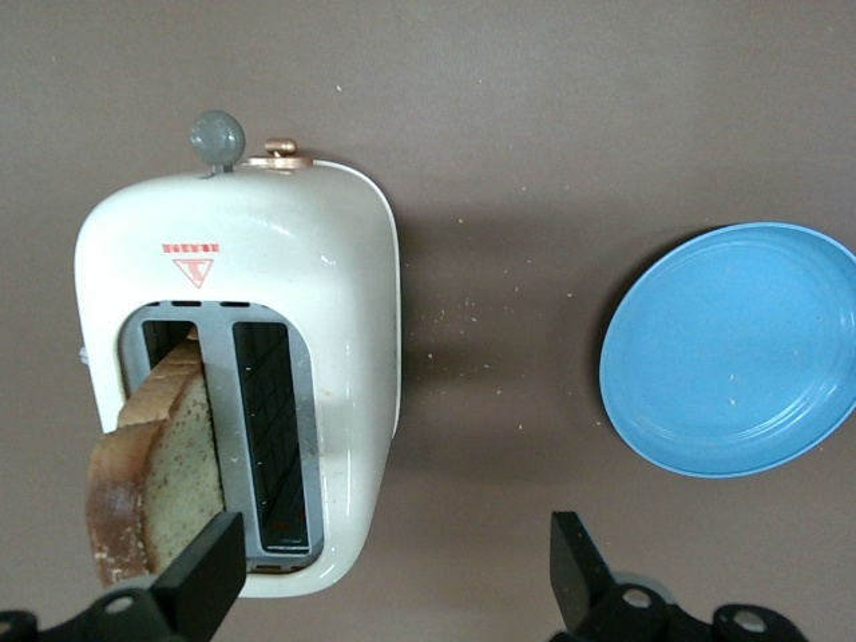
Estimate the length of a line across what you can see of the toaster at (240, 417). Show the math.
Actual size ≈ 24.2 cm
Edge pixels: (234, 119), (244, 595)
Size in pixels = √((244 - 234)² + (595 - 119)²) = 476 px
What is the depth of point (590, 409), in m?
0.41
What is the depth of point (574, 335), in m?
0.39
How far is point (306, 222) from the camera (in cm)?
21.8
